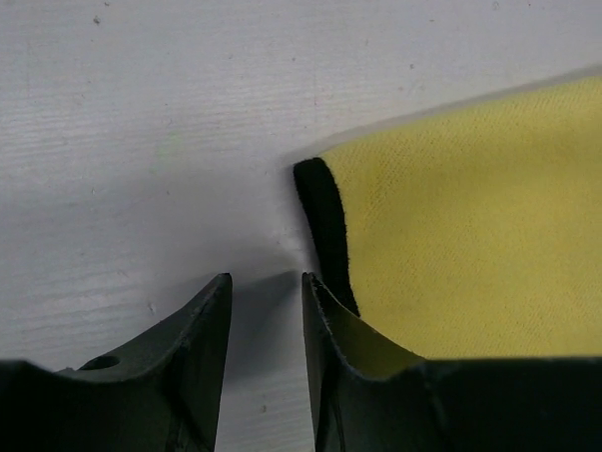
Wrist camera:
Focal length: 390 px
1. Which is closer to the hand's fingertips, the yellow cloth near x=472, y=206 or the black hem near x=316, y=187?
the black hem
